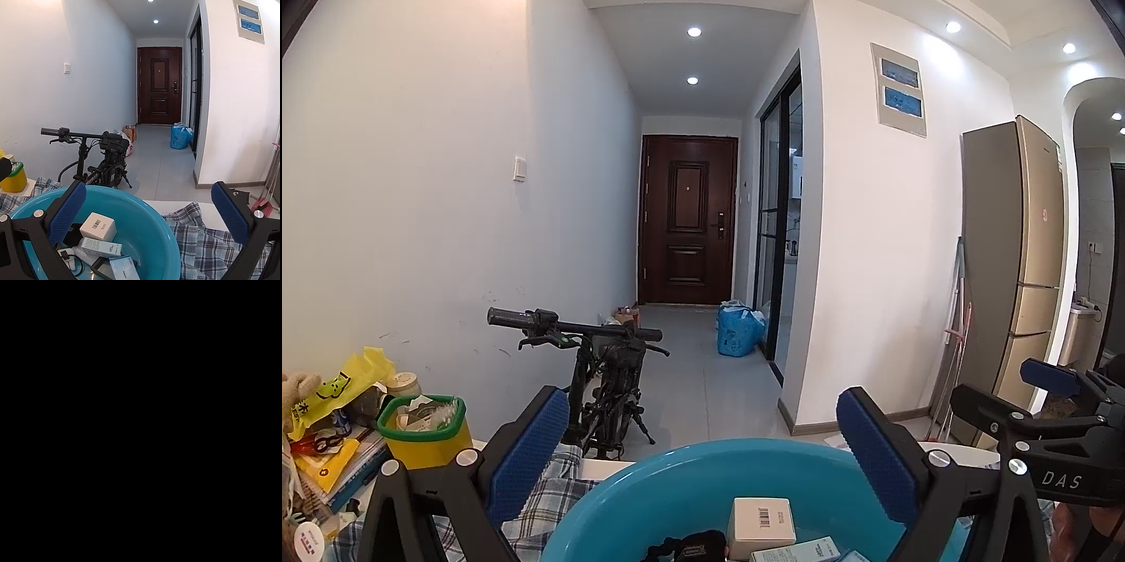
Depth of the plaid cloth @ (209,237) from the viewer?
Answer: Roughly 0.251m.
Give an estimate of the distance between the white barcode box @ (98,227) and the blue plastic basin @ (155,219).
Answer: Roughly 0.122m.
Measure how far the light-blue carton @ (101,244) and the plaid cloth @ (209,237) are from each other.
Answer: Roughly 0.229m.
what depth is the white barcode box @ (98,227) at
Answer: Roughly 0.261m.
What's the as-the-crow-flies distance from the spot at pixel (252,156) to the spot at pixel (44,131)?
Answer: Roughly 1.840m.
Quick one: depth of the blue plastic basin @ (155,219)?
Answer: Roughly 0.246m.
Depth estimate for the spot at pixel (133,105), please.
Answer: Roughly 3.673m.
